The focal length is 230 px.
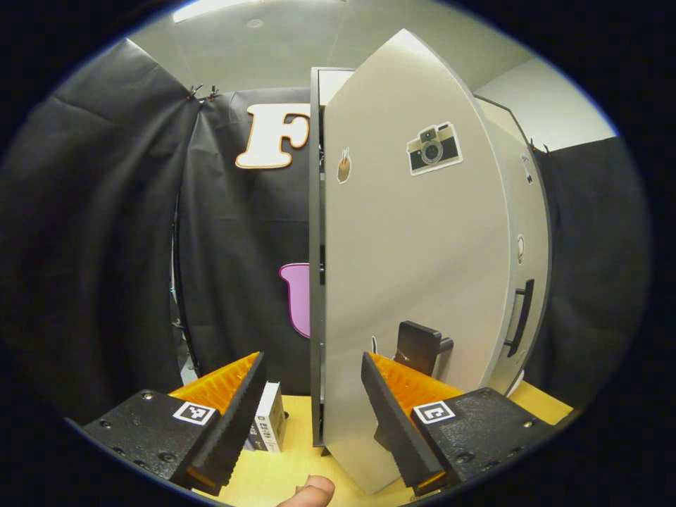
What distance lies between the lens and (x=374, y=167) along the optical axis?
21.6cm

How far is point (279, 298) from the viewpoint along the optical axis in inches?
25.55

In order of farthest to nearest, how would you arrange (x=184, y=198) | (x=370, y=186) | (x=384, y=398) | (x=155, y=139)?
(x=184, y=198) → (x=155, y=139) → (x=370, y=186) → (x=384, y=398)

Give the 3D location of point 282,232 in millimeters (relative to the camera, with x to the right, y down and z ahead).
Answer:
(-163, -72, 640)

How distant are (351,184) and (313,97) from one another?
243 millimetres

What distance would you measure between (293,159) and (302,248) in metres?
0.315

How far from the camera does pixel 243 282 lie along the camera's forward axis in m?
0.627

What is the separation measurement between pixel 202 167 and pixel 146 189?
221mm

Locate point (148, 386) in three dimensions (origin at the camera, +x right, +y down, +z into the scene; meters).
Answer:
(-0.543, 0.453, 0.364)

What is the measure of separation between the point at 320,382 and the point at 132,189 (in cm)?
64.0

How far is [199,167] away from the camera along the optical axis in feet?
1.884

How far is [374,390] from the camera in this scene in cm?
10.6

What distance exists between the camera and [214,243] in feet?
1.975

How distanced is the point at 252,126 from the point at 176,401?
80.3 cm

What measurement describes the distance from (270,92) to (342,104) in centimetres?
59.7

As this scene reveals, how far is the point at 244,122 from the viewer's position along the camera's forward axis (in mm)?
596

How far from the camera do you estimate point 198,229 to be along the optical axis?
0.578 m

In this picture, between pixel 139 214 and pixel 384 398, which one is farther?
pixel 139 214

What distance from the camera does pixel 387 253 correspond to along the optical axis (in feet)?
0.670

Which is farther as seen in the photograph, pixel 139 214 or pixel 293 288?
pixel 293 288

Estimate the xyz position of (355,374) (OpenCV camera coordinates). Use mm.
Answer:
(26, 172, 245)

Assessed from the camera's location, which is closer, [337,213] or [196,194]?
[337,213]

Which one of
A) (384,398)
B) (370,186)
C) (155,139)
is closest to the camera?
(384,398)
